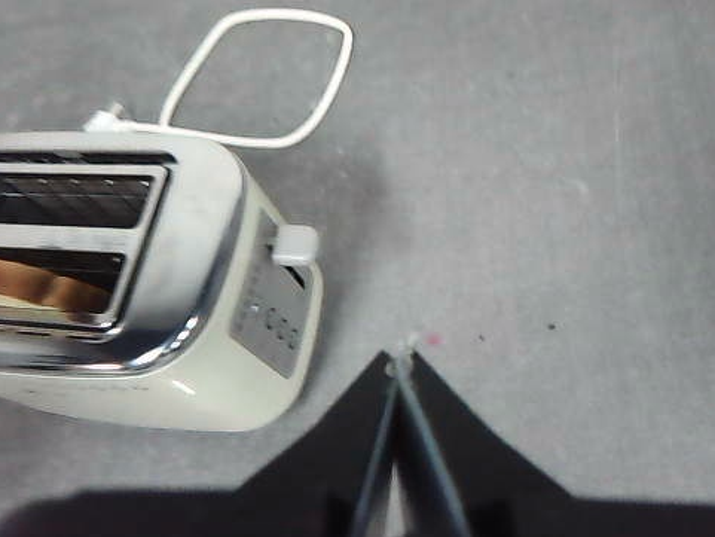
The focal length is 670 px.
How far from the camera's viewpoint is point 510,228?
0.531 meters

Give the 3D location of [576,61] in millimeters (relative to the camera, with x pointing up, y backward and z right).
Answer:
(185, -578, 195)

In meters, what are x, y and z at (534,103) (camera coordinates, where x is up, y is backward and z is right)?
(0.145, -0.572, 0.155)

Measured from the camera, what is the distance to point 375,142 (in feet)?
1.966

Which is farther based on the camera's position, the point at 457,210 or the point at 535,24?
the point at 535,24

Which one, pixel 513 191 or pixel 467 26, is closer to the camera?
pixel 513 191

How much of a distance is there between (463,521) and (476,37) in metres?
0.603

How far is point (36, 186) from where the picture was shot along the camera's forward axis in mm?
442

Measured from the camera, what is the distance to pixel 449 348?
50.4 cm

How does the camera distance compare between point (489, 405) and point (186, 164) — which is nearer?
point (186, 164)

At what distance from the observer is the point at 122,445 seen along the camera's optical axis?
1.776ft

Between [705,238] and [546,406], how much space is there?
176 millimetres

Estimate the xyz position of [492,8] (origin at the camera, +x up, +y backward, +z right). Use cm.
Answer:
(25.1, -62.7, 13.0)

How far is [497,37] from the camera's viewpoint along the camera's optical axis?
2.004 ft

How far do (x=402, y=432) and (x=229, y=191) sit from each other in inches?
11.91

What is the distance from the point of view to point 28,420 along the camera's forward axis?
0.571m

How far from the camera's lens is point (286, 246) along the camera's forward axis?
41.7 cm

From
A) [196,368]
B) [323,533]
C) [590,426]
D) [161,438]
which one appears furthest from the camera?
[161,438]

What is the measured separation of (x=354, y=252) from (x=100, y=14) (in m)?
0.442

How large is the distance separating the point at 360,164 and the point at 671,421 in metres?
0.323

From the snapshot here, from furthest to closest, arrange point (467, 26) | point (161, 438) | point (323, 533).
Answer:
point (467, 26)
point (161, 438)
point (323, 533)

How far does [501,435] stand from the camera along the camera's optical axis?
0.469 meters

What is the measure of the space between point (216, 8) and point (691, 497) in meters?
0.635
